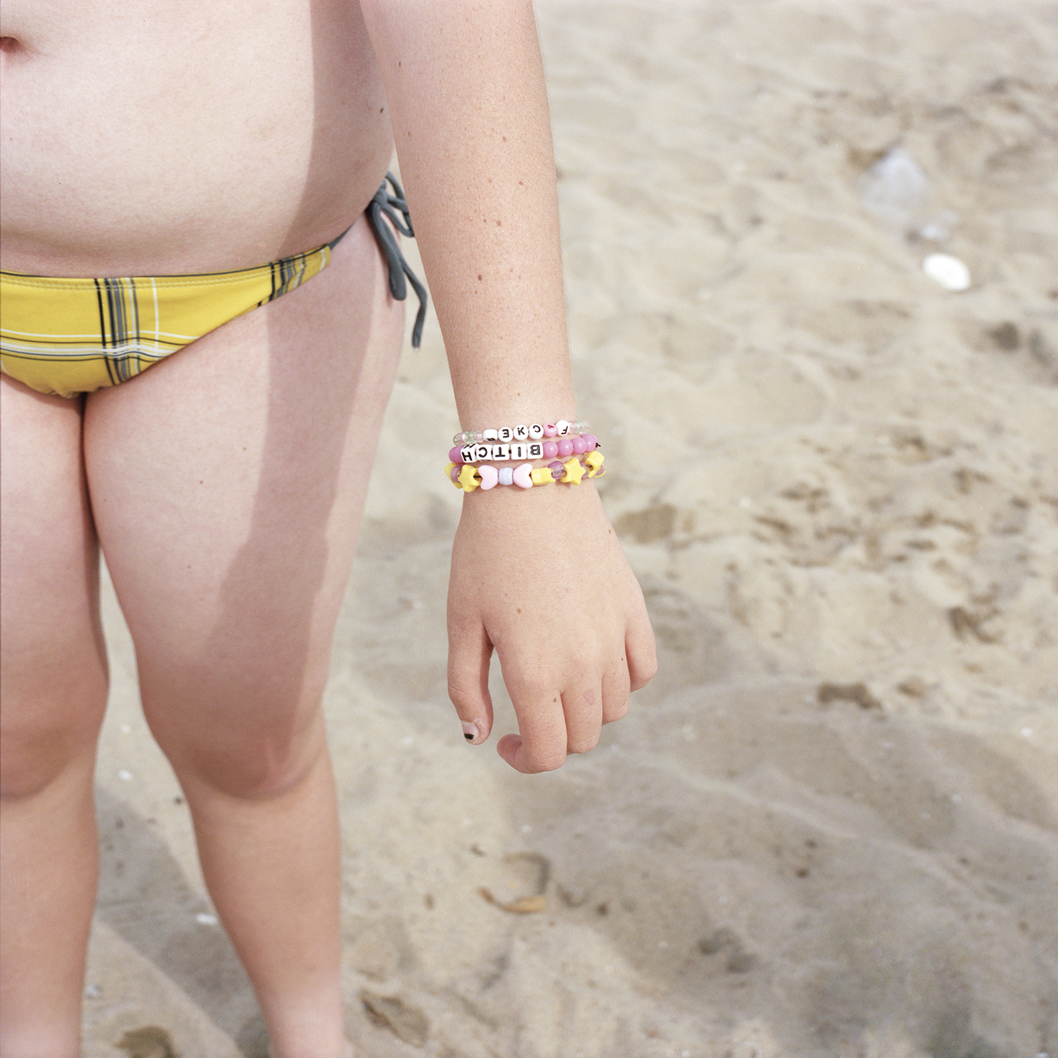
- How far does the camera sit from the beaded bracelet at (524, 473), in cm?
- Approx. 67.7 cm.
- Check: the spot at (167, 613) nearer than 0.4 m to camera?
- No.
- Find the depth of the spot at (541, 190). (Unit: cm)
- Approx. 69.3 cm.
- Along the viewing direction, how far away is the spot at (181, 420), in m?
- Approx. 0.796 m.
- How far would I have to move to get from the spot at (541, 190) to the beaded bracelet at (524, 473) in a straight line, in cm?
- Approx. 12.2 cm.
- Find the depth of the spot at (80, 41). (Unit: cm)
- Approx. 70.7 cm.
